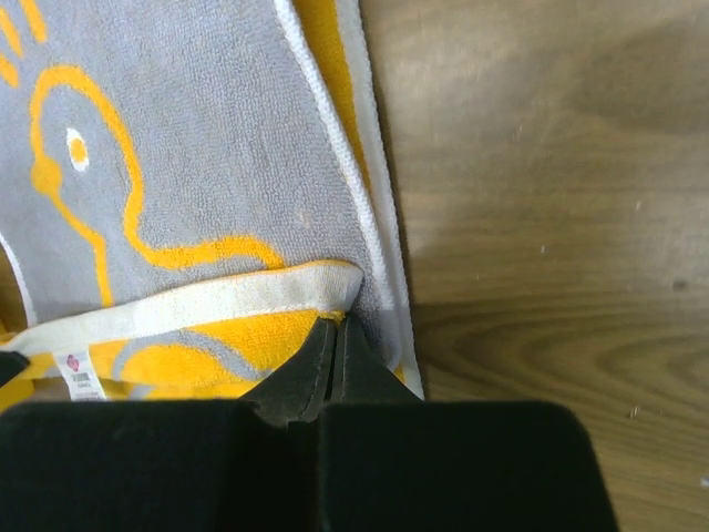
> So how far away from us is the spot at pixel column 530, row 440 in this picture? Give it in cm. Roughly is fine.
3 cm
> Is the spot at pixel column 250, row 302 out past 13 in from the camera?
nope
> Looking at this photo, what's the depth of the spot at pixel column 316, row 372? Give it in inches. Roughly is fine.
4 in
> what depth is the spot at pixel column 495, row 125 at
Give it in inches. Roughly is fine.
4 in
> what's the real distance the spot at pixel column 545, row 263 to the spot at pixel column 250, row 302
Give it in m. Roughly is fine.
0.10 m
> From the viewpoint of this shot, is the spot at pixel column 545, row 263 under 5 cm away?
nope
